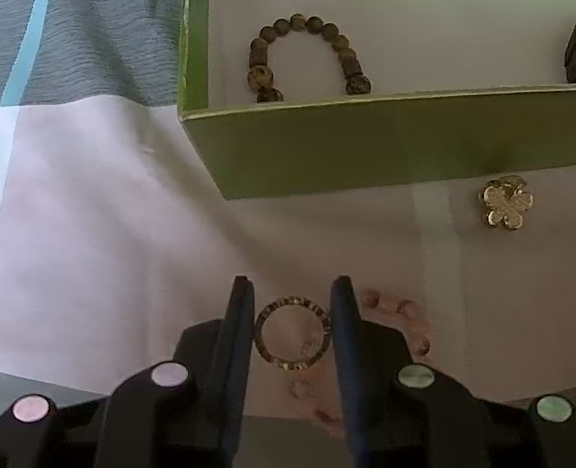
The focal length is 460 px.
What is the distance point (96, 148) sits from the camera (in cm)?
19.2

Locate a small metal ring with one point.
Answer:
[293, 360]

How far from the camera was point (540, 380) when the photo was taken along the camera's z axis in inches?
6.32

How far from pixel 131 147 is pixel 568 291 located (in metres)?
0.200

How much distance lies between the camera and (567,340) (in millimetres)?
164

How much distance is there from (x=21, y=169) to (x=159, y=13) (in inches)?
4.17

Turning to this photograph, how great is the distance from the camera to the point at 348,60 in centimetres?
19.3

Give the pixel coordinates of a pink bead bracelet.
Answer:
(398,308)

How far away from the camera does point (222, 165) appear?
5.85 inches

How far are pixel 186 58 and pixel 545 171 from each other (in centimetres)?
15.9

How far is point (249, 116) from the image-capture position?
11.7cm

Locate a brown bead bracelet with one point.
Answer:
(307, 58)

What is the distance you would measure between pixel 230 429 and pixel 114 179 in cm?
14.4

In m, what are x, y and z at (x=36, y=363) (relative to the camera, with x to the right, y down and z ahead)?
(-0.107, 0.059, 0.171)

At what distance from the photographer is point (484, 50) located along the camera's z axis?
196 mm

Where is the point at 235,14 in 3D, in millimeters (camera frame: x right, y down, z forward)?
(-26, -107, 205)

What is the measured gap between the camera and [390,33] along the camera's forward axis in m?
0.200

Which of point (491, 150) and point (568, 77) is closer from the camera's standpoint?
point (491, 150)

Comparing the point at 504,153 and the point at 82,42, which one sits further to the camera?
the point at 82,42

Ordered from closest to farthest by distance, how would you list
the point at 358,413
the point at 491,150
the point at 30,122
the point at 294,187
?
the point at 358,413 < the point at 491,150 < the point at 294,187 < the point at 30,122
